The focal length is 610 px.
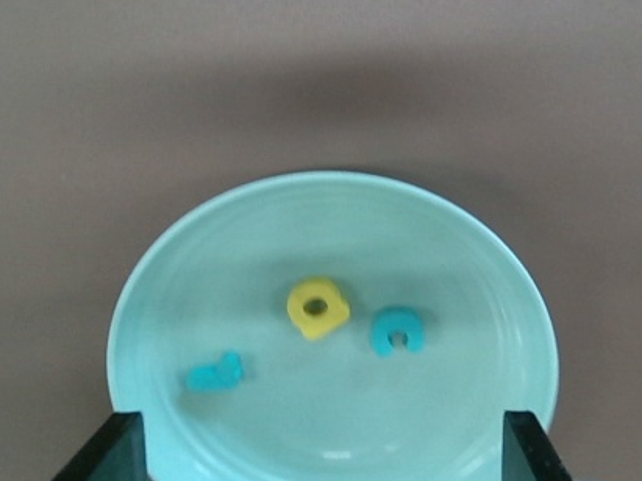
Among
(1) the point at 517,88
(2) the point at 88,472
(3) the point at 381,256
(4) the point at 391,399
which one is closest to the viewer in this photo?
(2) the point at 88,472

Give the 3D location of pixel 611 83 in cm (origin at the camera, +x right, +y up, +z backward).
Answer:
(12.1, 6.5, -23.9)

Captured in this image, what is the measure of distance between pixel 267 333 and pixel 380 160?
3.83 inches

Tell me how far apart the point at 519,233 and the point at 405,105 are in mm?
77

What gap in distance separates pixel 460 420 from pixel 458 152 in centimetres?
13.1

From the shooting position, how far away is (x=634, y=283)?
0.270 meters

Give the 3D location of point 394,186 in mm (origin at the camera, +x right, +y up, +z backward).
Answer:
(29, 21, -236)

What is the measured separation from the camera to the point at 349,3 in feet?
0.774

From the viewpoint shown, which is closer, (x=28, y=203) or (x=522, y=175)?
(x=522, y=175)

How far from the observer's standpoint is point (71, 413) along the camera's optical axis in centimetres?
31.8

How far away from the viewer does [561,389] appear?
293mm

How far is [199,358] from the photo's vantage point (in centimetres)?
29.4

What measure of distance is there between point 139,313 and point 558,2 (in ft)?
0.715

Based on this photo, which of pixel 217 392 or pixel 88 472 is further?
pixel 217 392

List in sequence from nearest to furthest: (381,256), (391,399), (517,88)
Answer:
(517,88) < (381,256) < (391,399)

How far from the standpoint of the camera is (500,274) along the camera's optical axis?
9.94 inches

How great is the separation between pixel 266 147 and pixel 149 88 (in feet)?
0.178

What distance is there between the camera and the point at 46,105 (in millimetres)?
261

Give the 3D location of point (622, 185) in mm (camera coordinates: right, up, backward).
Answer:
(132, 24, -254)

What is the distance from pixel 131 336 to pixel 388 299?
114mm

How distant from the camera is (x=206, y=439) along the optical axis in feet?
1.011

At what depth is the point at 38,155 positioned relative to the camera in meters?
0.269
